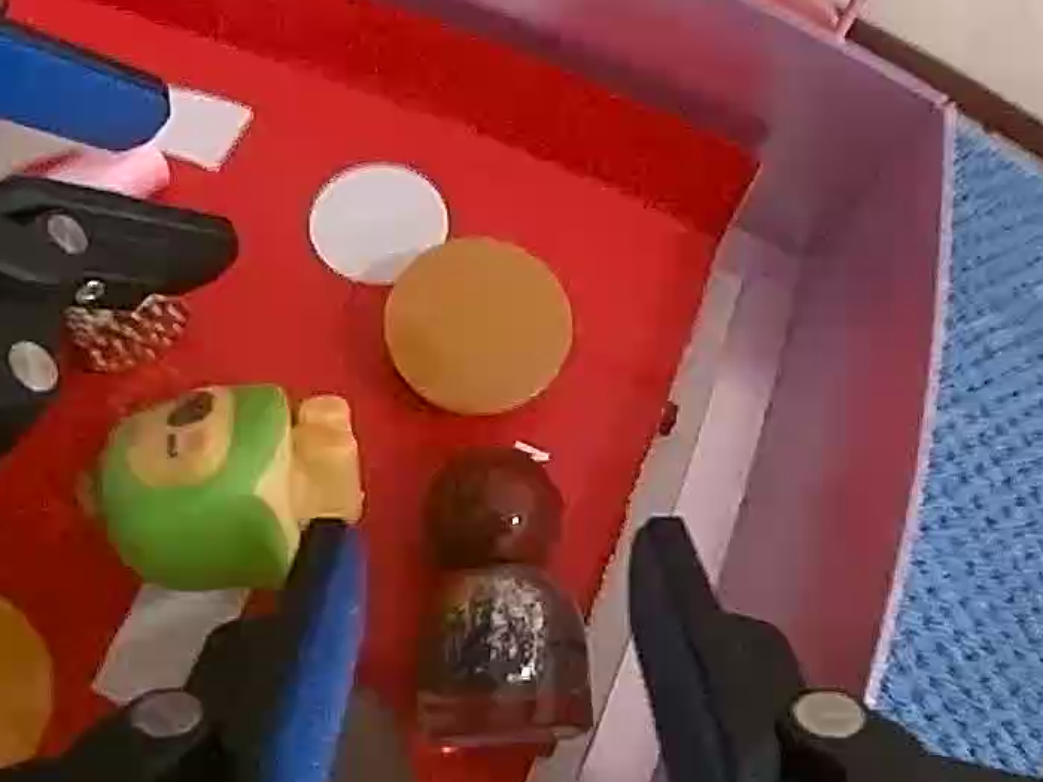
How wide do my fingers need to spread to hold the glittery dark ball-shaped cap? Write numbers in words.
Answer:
Twenty-five millimetres.
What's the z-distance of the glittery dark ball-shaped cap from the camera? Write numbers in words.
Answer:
One hundred sixty-one millimetres.
